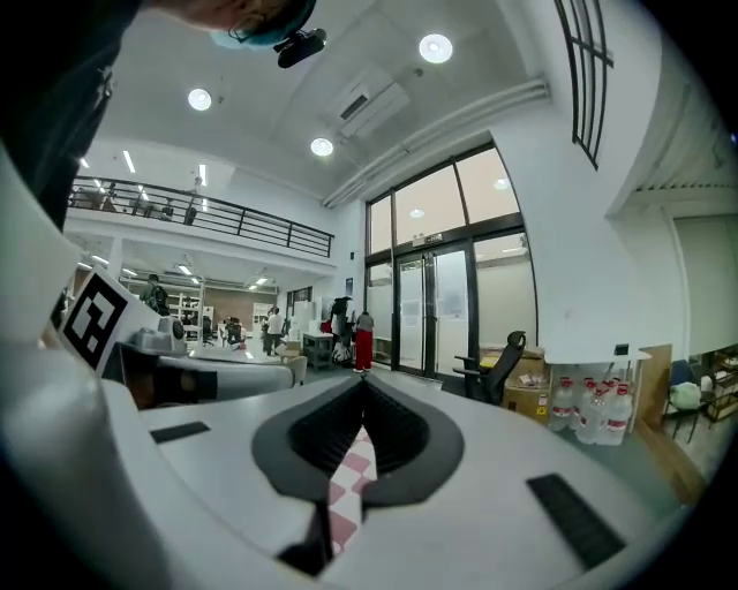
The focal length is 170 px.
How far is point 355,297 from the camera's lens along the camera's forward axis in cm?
418.2

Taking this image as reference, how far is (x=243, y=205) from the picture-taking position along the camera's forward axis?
129.57 inches

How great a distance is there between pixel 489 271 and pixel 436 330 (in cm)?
137.2

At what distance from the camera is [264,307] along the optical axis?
5.963 meters

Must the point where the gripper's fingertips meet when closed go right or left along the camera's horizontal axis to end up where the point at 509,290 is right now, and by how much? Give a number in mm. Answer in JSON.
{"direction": "right", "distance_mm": 2167}

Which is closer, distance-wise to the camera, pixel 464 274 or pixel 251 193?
pixel 464 274

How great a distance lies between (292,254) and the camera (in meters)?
3.996

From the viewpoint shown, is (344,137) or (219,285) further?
(219,285)

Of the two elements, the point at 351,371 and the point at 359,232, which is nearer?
the point at 351,371

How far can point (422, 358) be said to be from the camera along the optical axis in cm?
309.4

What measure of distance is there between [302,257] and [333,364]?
2.705 meters

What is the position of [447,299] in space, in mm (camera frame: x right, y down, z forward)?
(1445, 149, 2931)

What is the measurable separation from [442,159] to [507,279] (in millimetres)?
2891

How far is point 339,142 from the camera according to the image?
10.656ft

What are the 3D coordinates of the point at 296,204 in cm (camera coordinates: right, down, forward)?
(-192.5, -237.8, 432.3)

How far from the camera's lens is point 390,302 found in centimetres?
384.7

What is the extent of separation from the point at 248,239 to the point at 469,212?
4.478 m

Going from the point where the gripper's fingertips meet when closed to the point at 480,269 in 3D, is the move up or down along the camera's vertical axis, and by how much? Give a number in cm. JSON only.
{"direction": "up", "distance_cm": 41.3}

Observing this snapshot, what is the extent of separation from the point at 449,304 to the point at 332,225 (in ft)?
13.446

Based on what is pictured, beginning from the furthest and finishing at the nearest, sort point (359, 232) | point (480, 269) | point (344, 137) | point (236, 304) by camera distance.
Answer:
point (236, 304), point (359, 232), point (344, 137), point (480, 269)

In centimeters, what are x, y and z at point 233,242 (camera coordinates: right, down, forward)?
(-279.6, -101.2, 306.1)

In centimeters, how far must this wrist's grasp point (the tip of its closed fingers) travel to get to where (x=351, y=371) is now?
376.5

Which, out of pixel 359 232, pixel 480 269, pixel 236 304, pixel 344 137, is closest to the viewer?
pixel 480 269

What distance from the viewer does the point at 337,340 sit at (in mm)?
3850

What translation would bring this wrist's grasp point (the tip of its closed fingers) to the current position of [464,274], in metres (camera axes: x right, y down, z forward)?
(1.678, -0.326, 2.648)

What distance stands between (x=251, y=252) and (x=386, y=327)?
343.8 centimetres

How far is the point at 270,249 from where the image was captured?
3.622 meters
